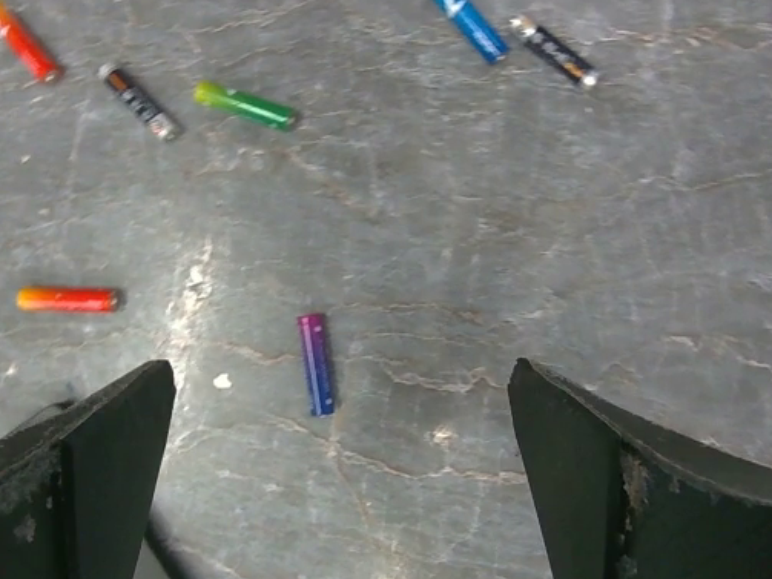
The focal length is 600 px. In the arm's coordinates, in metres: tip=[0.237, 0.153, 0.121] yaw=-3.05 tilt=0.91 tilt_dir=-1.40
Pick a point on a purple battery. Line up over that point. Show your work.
Purple battery: pixel (310, 324)
Going straight down, the gripper lands at: (364, 348)
Error right in the picture ≈ -0.022 m
Error up in the picture ≈ 0.010 m
Picture right, in the arm's axes = (cos(yaw), sin(yaw)) = (cos(-3.05), sin(-3.05)) = (-0.996, -0.091)
Picture up, in the arm's axes = (-sin(yaw), cos(yaw)) = (0.091, -0.996)
Move = error right × picture right + error up × picture up = -0.022 × (-0.996, -0.091) + 0.010 × (0.091, -0.996) = (0.023, -0.008) m
Goal = tip + move = (0.237, 0.153) + (0.023, -0.008) = (0.260, 0.145) m
Length of the move = √(0.023² + (-0.008)²) = 0.024 m
Lined up before the move (within 0.02 m)? 0.024 ≥ 0.02, so no
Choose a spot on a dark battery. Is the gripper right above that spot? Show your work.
Dark battery: pixel (115, 79)
Going straight down, the gripper lands at: (364, 348)
Error right in the picture ≈ -0.106 m
Error up in the picture ≈ 0.117 m
Picture right, in the arm's axes = (cos(yaw), sin(yaw)) = (cos(-3.05), sin(-3.05)) = (-0.996, -0.091)
Picture up, in the arm's axes = (-sin(yaw), cos(yaw)) = (0.091, -0.996)
Move = error right × picture right + error up × picture up = -0.106 × (-0.996, -0.091) + 0.117 × (0.091, -0.996) = (0.116, -0.107) m
Goal = tip + move = (0.237, 0.153) + (0.116, -0.107) = (0.353, 0.046) m
Length of the move = √(0.116² + (-0.107)²) = 0.158 m
Lined up (within 0.02 m)? 0.158 ≥ 0.02, so no
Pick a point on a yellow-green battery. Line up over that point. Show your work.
Yellow-green battery: pixel (273, 114)
Going straight down, the gripper lands at: (364, 348)
Error right in the picture ≈ -0.036 m
Error up in the picture ≈ 0.099 m
Picture right, in the arm's axes = (cos(yaw), sin(yaw)) = (cos(-3.05), sin(-3.05)) = (-0.996, -0.091)
Picture up, in the arm's axes = (-sin(yaw), cos(yaw)) = (0.091, -0.996)
Move = error right × picture right + error up × picture up = -0.036 × (-0.996, -0.091) + 0.099 × (0.091, -0.996) = (0.045, -0.095) m
Goal = tip + move = (0.237, 0.153) + (0.045, -0.095) = (0.282, 0.058) m
Length of the move = √(0.045² + (-0.095)²) = 0.105 m
Lined up before the move (within 0.02 m)? 0.105 ≥ 0.02, so no
